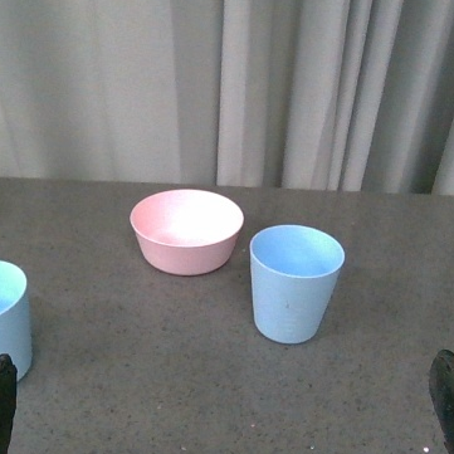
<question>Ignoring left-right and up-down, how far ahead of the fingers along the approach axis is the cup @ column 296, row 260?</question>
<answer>32.0 cm.</answer>
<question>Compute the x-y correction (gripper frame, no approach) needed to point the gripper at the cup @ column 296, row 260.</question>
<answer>Right by 9.7 cm, down by 16.7 cm.</answer>
